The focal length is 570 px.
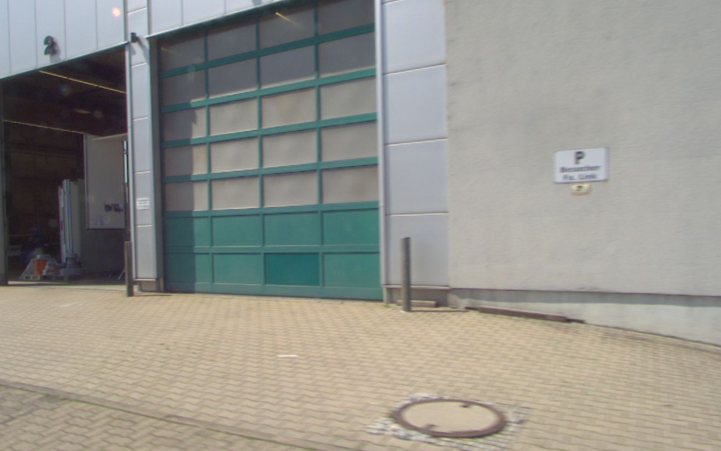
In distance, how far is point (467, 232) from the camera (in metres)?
8.14

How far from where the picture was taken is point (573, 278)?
24.8 feet

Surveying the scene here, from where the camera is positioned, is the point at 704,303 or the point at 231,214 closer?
the point at 704,303

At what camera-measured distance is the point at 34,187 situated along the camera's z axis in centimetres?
3201

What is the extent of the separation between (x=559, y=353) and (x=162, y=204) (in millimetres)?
7731

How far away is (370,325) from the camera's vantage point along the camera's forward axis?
7.31 m

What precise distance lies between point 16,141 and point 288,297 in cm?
2888

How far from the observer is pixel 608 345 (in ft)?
21.6

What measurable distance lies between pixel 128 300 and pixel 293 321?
3851 mm

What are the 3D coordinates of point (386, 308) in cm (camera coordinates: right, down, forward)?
(36, 115, 837)

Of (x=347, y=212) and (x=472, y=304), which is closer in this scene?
(x=472, y=304)

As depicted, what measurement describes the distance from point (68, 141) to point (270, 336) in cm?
3290

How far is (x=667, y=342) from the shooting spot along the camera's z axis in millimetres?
6887

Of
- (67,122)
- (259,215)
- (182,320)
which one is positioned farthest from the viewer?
(67,122)

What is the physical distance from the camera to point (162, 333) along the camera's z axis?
23.3ft

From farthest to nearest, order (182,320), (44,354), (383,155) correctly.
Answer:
(383,155), (182,320), (44,354)

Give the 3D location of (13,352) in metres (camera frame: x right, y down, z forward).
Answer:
(-3.98, 1.40, 6.17)

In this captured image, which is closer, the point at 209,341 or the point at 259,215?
the point at 209,341

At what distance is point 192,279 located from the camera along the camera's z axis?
34.8 ft

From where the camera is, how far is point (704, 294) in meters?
7.00

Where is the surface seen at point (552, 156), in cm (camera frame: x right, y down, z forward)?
(242, -84, 768)

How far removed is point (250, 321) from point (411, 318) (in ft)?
7.20

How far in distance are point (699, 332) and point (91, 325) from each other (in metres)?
7.70
